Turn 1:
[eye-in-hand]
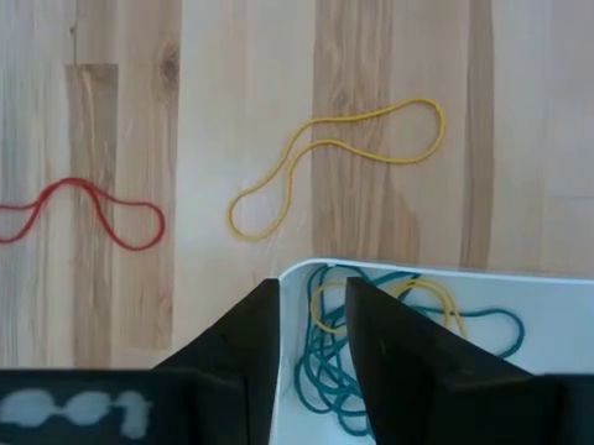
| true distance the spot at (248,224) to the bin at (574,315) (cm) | 20 |
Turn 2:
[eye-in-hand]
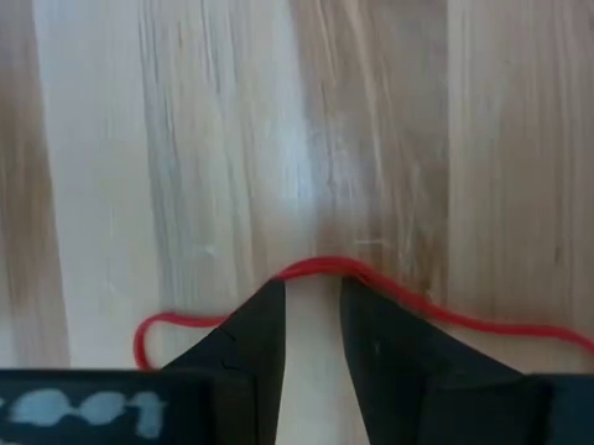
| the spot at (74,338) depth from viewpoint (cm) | 14 |
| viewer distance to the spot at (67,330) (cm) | 14 |
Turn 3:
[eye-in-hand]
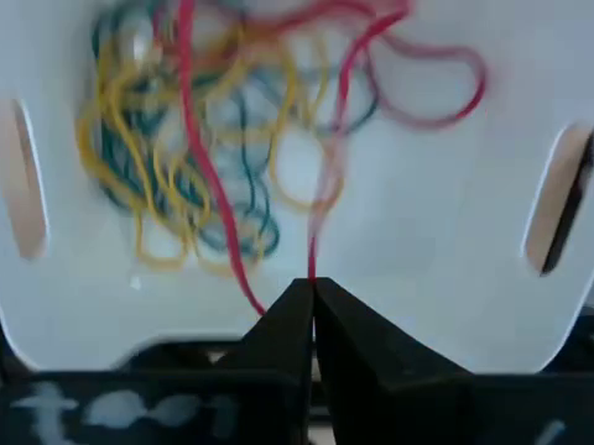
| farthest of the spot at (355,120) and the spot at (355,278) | spot at (355,278) |
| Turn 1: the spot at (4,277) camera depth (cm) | 27 |
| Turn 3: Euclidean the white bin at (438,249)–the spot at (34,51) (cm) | 22 |
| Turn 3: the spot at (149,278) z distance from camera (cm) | 21 |
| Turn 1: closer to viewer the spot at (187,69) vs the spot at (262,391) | spot at (262,391) |
